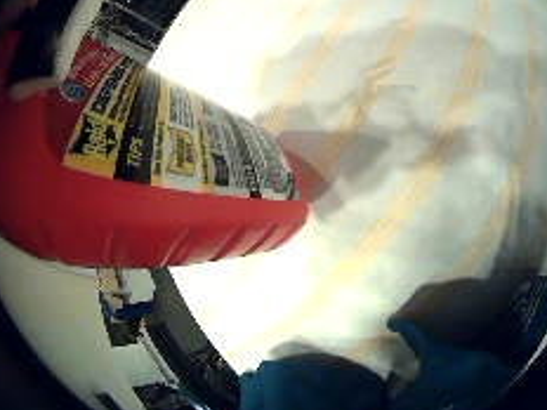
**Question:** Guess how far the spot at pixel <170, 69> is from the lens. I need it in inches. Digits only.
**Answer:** 13.6

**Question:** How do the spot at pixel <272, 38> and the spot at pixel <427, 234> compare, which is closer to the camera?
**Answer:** spot at pixel <427, 234>

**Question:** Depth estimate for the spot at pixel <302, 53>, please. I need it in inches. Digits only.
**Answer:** 5.3

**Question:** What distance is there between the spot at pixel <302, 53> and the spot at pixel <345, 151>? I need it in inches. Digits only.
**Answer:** 4.7

